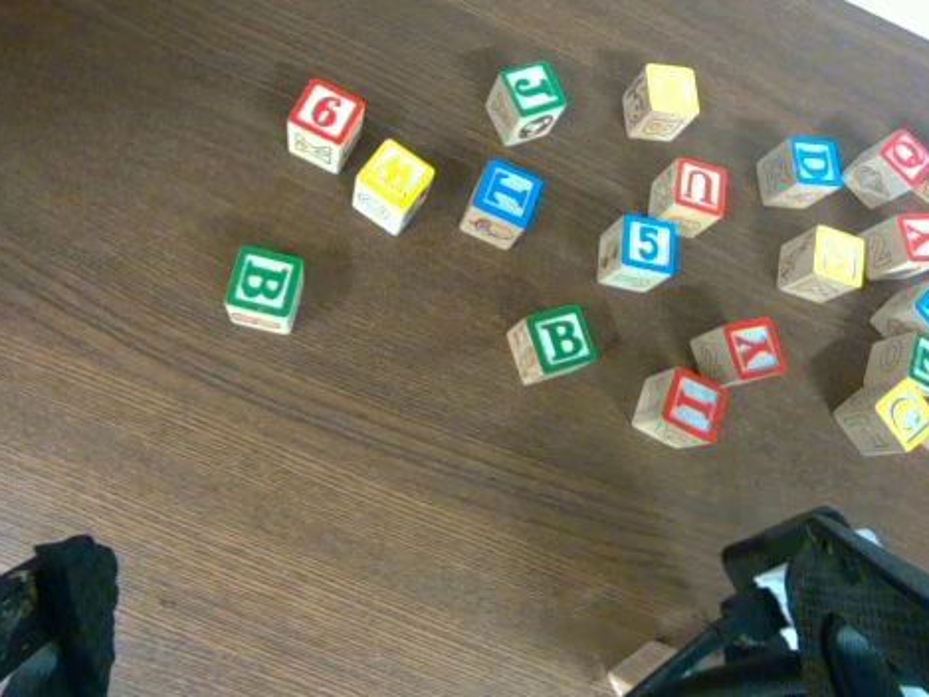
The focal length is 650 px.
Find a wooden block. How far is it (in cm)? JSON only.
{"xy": [266, 282], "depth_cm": 29.9}
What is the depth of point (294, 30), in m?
0.371
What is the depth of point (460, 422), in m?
0.331
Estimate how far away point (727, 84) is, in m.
0.417
